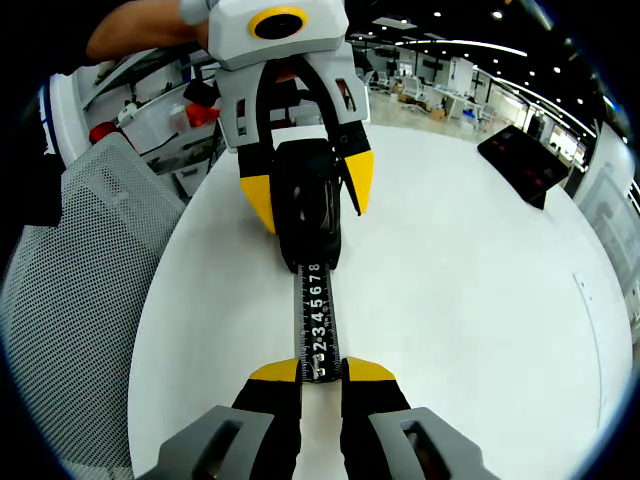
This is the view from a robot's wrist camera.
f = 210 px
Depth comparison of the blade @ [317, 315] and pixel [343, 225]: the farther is pixel [343, 225].
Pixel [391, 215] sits 0.21 meters from the camera.
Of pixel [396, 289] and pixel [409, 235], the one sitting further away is pixel [409, 235].
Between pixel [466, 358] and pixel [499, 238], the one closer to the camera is pixel [466, 358].
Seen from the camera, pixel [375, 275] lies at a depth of 0.17 meters.
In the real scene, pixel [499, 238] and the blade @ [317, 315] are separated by 0.23 meters, point to point.
